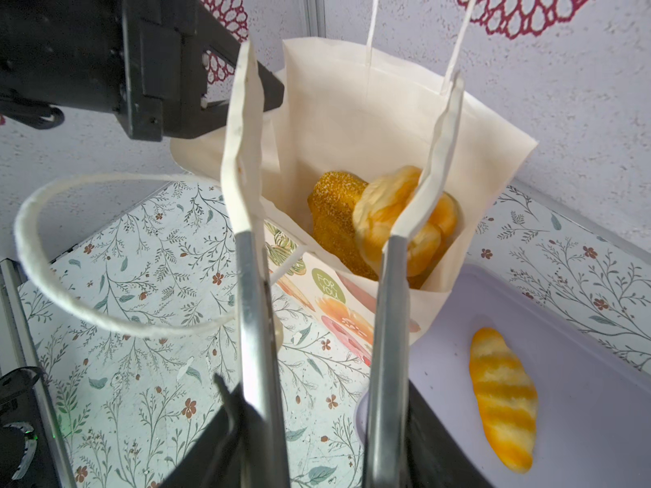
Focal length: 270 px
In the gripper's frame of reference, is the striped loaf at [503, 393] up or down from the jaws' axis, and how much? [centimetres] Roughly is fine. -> Shift 18 cm down.
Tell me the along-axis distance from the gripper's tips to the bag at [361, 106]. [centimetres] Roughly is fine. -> Around 21 cm to go.
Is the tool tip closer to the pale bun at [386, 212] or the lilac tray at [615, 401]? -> That's the pale bun.
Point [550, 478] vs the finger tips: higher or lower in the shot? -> Point [550, 478] is lower in the shot.
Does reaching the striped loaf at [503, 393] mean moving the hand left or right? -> Right for the striped loaf at [503, 393].
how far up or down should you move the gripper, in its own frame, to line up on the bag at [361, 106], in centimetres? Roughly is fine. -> You need 8 cm up.
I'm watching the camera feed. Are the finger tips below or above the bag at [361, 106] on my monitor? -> The finger tips appear below the bag at [361, 106] in the photo.
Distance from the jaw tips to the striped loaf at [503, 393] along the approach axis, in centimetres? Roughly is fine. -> Still 13 cm.
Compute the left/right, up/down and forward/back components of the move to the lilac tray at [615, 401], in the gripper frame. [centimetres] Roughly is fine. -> You'd move 33 cm right, 21 cm down and 13 cm forward.
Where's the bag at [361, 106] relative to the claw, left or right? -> Right, that's it.
